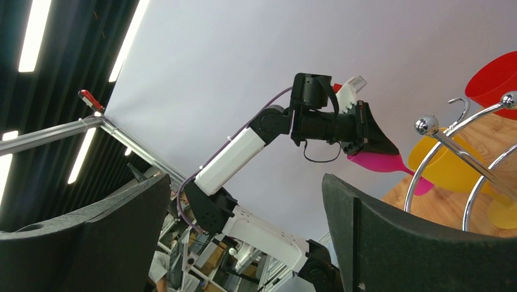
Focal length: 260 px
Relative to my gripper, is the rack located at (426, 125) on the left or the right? Should be right.
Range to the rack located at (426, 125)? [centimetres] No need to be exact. The rack located at (426, 125) sits about 17 cm away.
